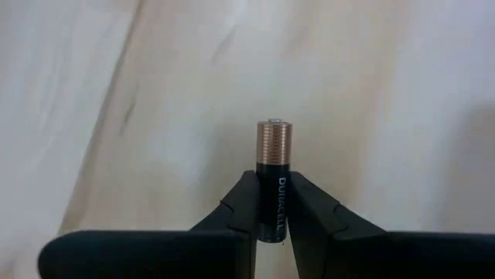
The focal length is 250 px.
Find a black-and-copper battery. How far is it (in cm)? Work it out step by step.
Location: (274, 129)
Endpoints: (259, 180), (289, 181)
Apparent size = √((289 − 259)² + (181 − 180)²) = 30 px
Real size ≈ 1.1 cm
Depth = focal length × real size ÷ apparent size = 250 × 1.1 ÷ 30 = 9.2 cm
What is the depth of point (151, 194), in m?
0.119
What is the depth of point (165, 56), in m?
0.120
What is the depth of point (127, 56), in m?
0.118
